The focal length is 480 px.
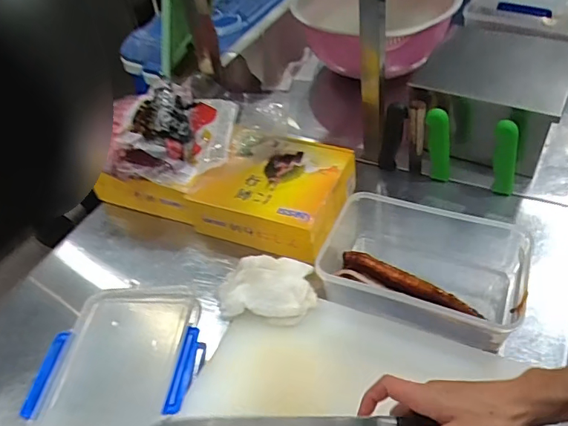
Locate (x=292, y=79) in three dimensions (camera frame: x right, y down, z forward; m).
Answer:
(0.019, -0.275, 0.989)

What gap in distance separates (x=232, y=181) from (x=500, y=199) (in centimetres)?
42.0

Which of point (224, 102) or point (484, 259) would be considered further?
point (224, 102)

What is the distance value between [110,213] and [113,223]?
0.028 m

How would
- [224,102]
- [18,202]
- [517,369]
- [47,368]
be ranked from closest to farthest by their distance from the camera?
[517,369]
[47,368]
[224,102]
[18,202]

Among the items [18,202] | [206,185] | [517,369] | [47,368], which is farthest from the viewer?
[18,202]

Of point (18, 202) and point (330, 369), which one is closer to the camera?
point (330, 369)

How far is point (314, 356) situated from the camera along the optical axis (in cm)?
57.4

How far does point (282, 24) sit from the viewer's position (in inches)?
35.64

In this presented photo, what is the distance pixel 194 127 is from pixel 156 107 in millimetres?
66

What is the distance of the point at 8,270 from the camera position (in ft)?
6.052

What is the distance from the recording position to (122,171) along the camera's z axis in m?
0.727

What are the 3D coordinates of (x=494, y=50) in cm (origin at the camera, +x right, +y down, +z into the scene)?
(35.7, -27.6, 78.7)

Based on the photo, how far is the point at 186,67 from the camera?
0.859m

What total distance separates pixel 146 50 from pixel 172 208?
52.0cm

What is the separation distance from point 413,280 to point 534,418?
247mm

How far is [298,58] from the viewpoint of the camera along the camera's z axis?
1.020 metres

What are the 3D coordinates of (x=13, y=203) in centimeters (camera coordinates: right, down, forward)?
(-95.7, -3.3, 177.3)

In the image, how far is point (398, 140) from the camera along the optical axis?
78.4cm

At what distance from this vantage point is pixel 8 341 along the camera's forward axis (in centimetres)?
190.1

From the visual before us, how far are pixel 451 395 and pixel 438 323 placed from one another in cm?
17.9

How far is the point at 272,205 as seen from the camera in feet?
2.220

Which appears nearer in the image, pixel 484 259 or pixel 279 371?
pixel 279 371
